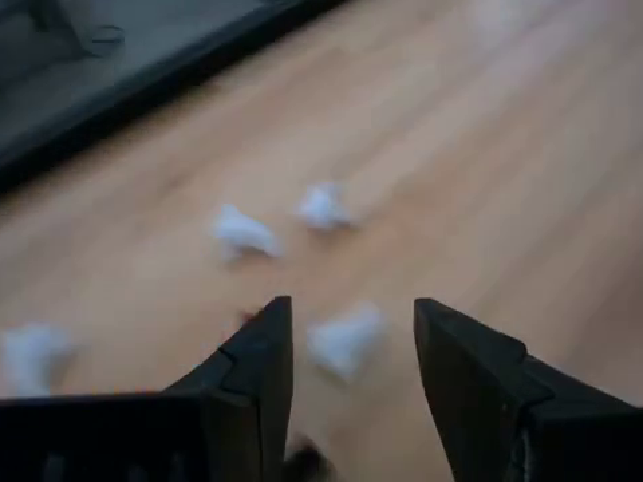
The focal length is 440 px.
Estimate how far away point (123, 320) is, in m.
0.175
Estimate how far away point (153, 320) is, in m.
0.173
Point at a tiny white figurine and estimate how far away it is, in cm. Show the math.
Location: (240, 232)
Opposite edges: (234, 259), (257, 221)
Size in the image = √((257 − 234)² + (259 − 221)²) = 44 px
Actual size ≈ 2.1 cm
Distance from the camera = focal length × actual size ÷ size in the image = 440 × 2.1 ÷ 44 = 21.0 cm
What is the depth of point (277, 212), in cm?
20.2
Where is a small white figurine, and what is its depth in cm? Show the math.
Location: (323, 213)
Opposite edges: (300, 216), (339, 202)
Size in the image = √((339 − 300)² + (216 − 202)²) = 41 px
Actual size ≈ 1.9 cm
Distance from the camera = focal length × actual size ÷ size in the image = 440 × 1.9 ÷ 41 = 20.4 cm
